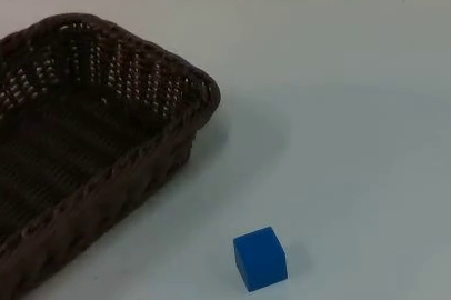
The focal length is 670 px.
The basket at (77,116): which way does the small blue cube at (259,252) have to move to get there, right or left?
left
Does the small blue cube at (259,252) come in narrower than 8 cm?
yep
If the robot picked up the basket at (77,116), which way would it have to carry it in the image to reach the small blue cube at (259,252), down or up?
down
